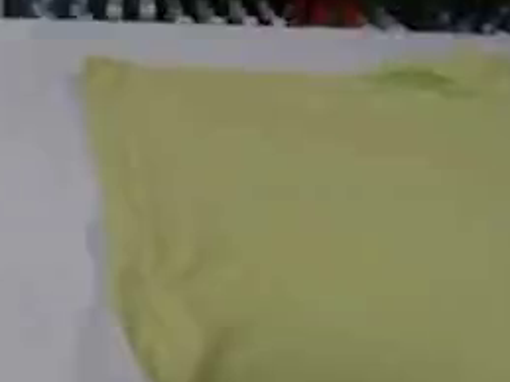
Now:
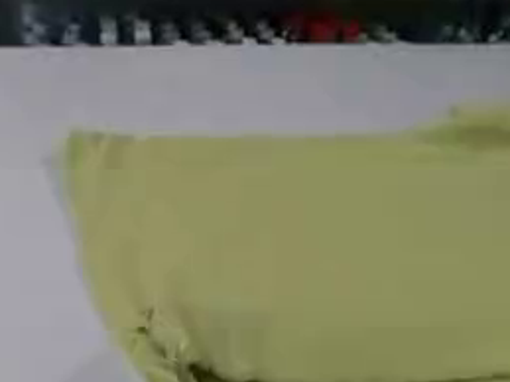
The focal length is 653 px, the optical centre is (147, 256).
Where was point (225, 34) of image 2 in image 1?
[228, 12]
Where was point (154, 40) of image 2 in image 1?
[158, 15]
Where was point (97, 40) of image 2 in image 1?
[103, 12]
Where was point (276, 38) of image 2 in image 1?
[277, 18]
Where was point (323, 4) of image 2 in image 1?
out of view
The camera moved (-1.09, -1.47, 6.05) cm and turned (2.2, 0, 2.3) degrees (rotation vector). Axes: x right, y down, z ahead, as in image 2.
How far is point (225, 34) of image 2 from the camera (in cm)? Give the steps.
In image 1: (228, 12)
Lens distortion: small
Corrected for the turn = (228, 12) rotated by (-2.2, 0, -2.3) degrees = (218, 37)
Disparity in x = 218 - 225 = -7 px, too small to triangulate
Depth by eye ≈ 144.1 cm
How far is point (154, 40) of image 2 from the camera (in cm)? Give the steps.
In image 1: (158, 15)
Lens distortion: small
Corrected for the turn = (158, 15) rotated by (-2.2, 0, -2.3) degrees = (149, 43)
Disparity in x = 149 - 154 = -5 px, too small to triangulate
Depth by eye ≈ 141.6 cm
